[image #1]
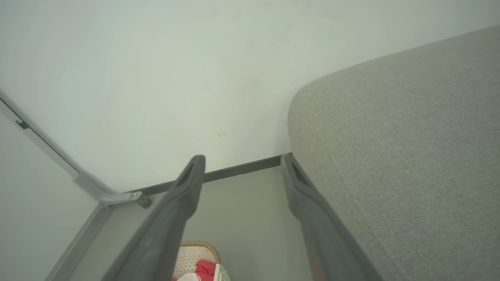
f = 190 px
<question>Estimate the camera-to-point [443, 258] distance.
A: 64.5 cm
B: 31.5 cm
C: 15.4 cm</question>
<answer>C</answer>
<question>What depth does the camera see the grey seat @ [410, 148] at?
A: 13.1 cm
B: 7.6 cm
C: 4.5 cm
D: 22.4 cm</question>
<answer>D</answer>
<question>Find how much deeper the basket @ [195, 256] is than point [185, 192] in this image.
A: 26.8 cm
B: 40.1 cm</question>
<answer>B</answer>
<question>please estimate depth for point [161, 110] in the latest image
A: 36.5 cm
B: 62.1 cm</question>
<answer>B</answer>
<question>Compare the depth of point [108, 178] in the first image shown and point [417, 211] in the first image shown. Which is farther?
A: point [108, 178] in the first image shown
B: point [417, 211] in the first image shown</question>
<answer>A</answer>
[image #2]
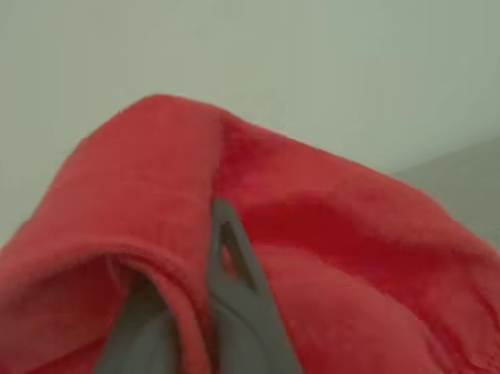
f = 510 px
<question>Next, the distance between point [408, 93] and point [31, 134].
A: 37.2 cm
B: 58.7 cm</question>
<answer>A</answer>
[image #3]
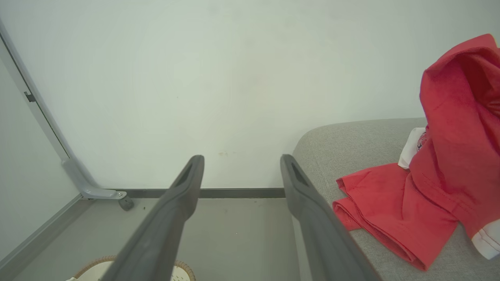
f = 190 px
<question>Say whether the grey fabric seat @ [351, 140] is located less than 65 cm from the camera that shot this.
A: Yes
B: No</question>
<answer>A</answer>
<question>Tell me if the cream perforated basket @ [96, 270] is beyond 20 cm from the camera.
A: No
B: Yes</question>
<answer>B</answer>
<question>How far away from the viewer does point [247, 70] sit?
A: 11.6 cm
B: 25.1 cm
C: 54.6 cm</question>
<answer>C</answer>
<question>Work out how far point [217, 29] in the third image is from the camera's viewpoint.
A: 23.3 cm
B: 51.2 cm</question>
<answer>B</answer>
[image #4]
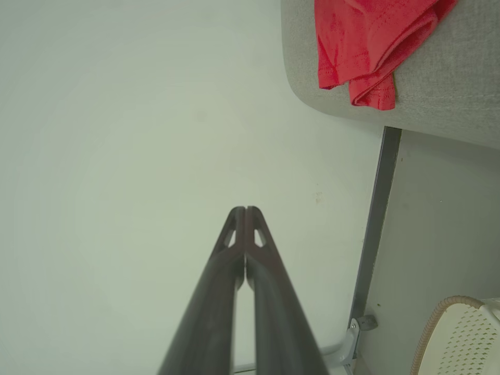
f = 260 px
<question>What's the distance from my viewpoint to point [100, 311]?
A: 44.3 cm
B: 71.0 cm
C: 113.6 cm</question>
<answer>B</answer>
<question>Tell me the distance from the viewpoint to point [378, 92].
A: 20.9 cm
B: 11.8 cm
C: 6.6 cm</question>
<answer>A</answer>
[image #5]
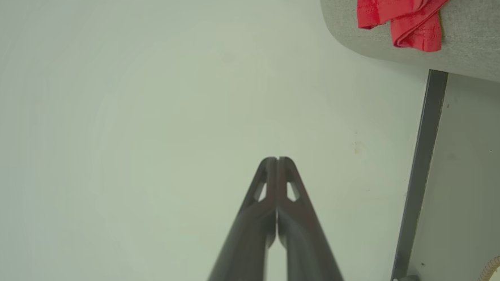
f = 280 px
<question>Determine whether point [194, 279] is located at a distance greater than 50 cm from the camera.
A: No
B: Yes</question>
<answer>B</answer>
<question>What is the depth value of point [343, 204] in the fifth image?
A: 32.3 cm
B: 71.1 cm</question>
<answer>B</answer>
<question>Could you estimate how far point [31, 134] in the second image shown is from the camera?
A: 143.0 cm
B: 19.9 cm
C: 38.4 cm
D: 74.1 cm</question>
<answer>C</answer>
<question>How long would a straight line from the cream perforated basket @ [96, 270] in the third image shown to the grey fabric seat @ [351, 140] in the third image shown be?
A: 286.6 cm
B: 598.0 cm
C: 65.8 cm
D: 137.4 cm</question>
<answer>C</answer>
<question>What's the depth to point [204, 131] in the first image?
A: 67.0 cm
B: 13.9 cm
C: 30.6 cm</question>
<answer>A</answer>
